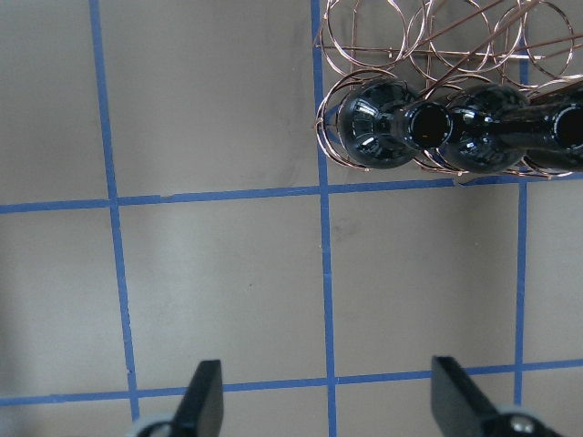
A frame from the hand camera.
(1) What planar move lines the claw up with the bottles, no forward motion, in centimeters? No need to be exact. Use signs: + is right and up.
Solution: [+5, +11]
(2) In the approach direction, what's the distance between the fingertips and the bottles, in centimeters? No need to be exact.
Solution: 16
